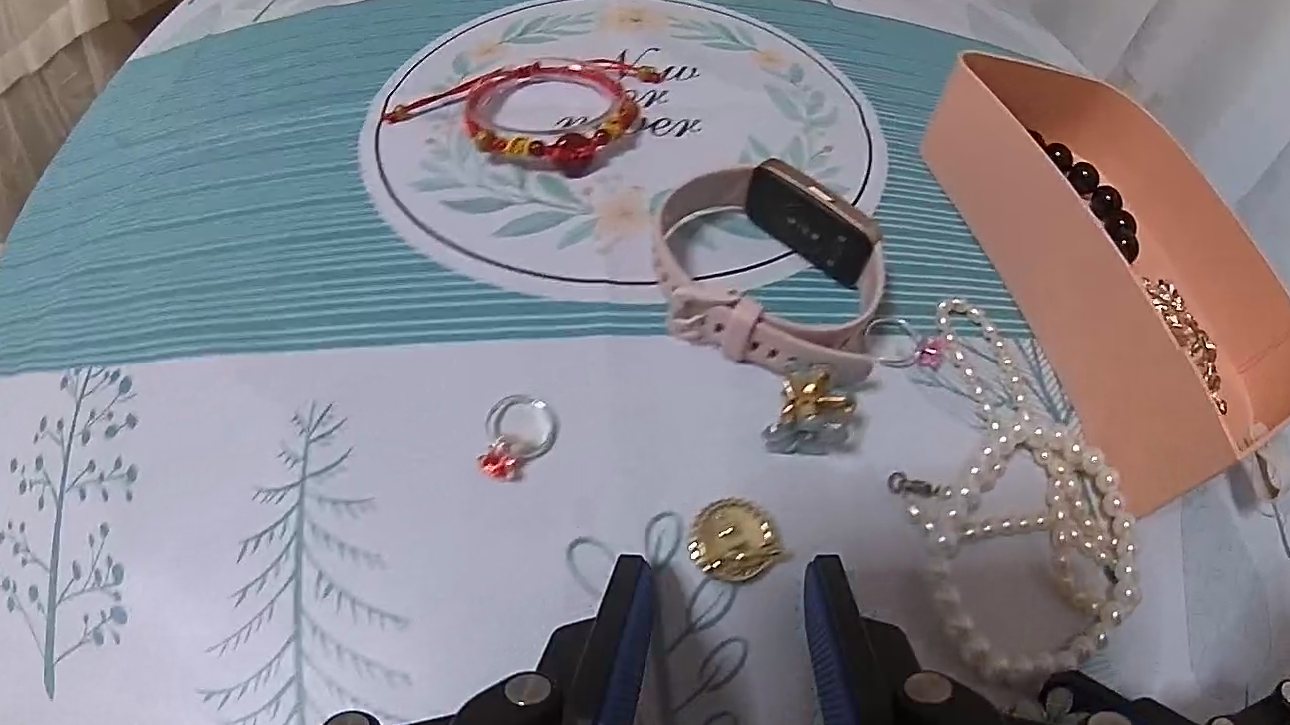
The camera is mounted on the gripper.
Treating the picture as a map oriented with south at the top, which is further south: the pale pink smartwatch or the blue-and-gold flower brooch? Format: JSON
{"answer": "the pale pink smartwatch"}
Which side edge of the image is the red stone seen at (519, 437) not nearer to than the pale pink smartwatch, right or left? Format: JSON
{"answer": "right"}
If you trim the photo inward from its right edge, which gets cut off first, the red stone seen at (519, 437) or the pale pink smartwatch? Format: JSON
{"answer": "the pale pink smartwatch"}
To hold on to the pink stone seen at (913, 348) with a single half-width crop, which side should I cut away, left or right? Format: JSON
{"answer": "left"}
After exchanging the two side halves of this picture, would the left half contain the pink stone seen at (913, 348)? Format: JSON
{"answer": "yes"}
